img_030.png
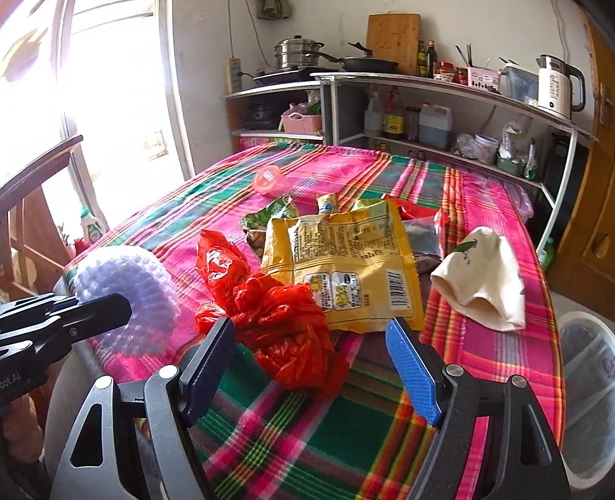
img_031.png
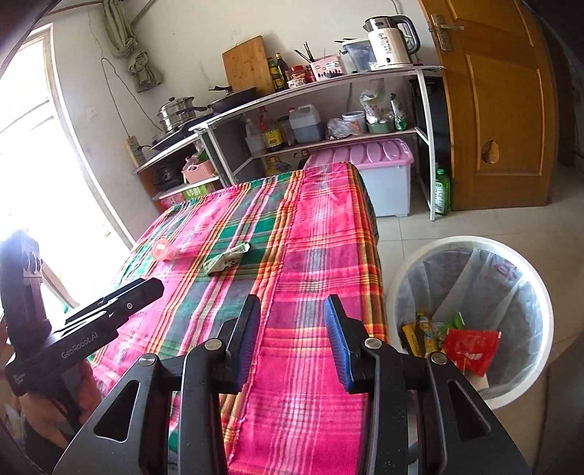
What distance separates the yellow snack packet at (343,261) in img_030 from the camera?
The yellow snack packet at (343,261) in img_030 lies at roughly 172 mm from the camera.
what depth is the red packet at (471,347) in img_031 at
Looking through the camera, the red packet at (471,347) in img_031 is about 216 mm away.
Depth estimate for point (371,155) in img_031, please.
In camera coordinates, point (371,155) in img_031 has a depth of 956 mm.
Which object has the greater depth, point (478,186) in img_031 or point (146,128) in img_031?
Given point (478,186) in img_031 and point (146,128) in img_031, the farther one from the lens is point (146,128) in img_031.
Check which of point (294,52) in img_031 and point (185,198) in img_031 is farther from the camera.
Between point (294,52) in img_031 and point (185,198) in img_031, the more distant from the lens is point (185,198) in img_031.
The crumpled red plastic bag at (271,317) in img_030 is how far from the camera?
Along the camera's viewing axis, the crumpled red plastic bag at (271,317) in img_030 is 121 mm out.
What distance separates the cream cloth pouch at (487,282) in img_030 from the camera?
Along the camera's viewing axis, the cream cloth pouch at (487,282) in img_030 is 158 mm out.
